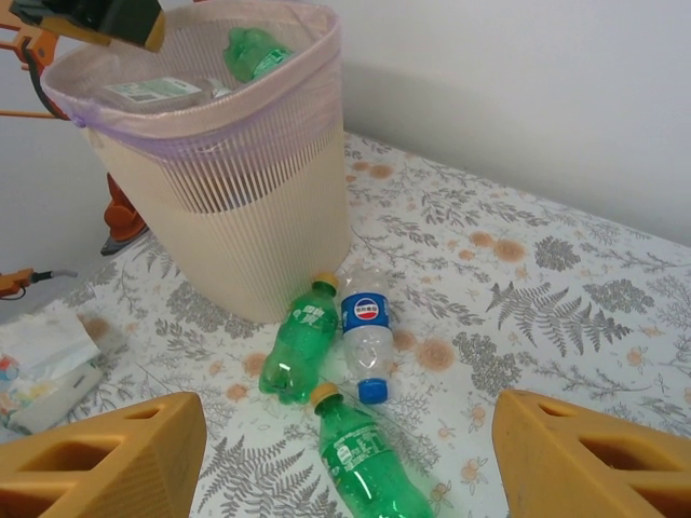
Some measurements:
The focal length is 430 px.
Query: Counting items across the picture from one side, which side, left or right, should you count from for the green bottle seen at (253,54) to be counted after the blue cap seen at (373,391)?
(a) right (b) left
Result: (a)
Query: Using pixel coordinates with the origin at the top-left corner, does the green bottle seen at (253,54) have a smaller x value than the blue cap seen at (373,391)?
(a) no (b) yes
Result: (b)
